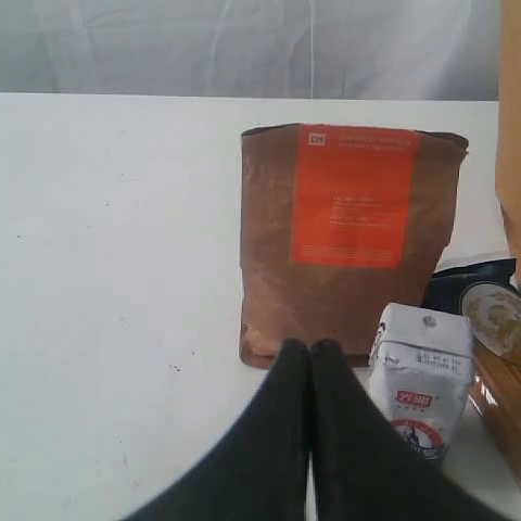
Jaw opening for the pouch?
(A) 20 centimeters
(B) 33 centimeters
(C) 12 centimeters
C
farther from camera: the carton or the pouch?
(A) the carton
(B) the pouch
B
